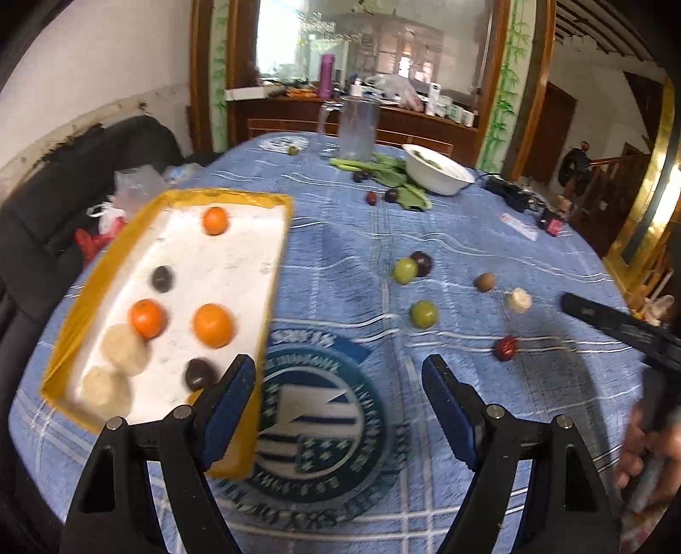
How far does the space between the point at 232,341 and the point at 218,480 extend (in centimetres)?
11.1

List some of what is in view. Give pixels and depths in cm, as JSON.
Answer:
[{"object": "yellow-rimmed tray", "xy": [271, 272], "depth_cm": 25.8}, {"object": "dark plum", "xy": [421, 262], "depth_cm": 26.8}]

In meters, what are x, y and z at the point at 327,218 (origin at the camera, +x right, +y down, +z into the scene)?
(-0.016, -0.090, 0.337)

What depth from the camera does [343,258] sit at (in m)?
0.263

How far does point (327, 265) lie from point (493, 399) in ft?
0.680

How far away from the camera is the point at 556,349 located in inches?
8.52

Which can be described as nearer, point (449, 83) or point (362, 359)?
point (362, 359)

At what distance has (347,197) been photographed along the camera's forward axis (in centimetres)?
38.9

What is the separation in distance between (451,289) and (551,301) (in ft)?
0.570

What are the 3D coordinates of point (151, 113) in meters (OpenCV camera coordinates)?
(-1.027, -0.951, 0.913)

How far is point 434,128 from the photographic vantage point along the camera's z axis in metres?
0.940

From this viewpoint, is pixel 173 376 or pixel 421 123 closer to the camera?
pixel 173 376

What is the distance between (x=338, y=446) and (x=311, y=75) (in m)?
1.483

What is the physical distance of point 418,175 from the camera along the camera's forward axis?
425mm

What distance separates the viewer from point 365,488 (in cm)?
13.0

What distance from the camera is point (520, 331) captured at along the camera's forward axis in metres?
0.235

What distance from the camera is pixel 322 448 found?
149mm
